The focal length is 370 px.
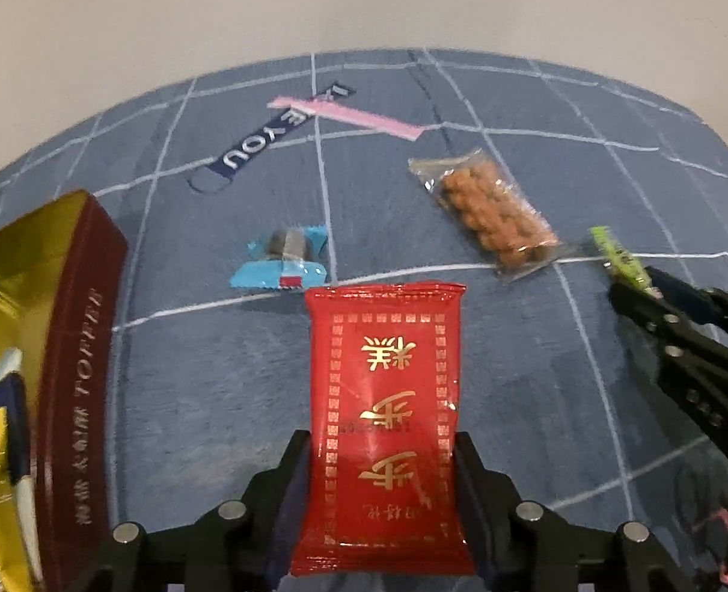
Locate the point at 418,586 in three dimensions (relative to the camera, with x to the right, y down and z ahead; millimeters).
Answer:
(21, 116, 113)

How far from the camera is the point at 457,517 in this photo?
0.095 meters

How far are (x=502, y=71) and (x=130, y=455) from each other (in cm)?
44.0

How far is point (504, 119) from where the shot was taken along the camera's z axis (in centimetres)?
26.4

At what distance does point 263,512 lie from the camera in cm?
7.2

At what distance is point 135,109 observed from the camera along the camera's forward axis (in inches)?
11.87

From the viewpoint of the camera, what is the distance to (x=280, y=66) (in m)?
0.317

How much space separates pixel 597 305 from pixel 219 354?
204 mm

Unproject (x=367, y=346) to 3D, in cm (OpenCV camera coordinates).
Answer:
(0.1, 1.7, 12.3)

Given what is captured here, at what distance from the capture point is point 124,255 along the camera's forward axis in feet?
0.659

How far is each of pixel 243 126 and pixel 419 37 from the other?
222 millimetres

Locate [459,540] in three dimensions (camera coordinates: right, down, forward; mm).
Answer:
(29, 74, 92)

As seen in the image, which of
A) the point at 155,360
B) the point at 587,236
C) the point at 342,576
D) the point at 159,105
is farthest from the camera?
the point at 159,105

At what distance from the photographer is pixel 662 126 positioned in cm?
29.8

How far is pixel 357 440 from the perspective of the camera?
0.108m

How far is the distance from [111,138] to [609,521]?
0.480 meters

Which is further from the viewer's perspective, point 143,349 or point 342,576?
point 143,349

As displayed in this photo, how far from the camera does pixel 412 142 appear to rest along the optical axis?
24.2cm

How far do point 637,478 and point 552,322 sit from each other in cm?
9.5

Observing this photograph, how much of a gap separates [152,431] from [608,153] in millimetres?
381

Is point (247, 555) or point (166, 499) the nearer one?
point (247, 555)

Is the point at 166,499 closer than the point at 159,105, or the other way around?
the point at 166,499

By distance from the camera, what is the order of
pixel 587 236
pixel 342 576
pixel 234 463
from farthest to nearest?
1. pixel 587 236
2. pixel 234 463
3. pixel 342 576
